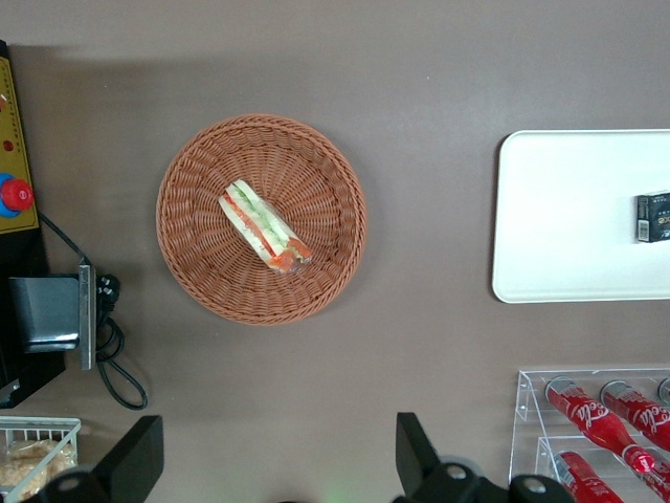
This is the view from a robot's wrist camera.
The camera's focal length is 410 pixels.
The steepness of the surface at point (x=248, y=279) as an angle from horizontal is 9°.
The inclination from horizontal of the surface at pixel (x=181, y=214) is 53°.
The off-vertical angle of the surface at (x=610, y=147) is 90°.
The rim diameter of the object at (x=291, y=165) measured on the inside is 28 centimetres.
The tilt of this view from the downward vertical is 10°.
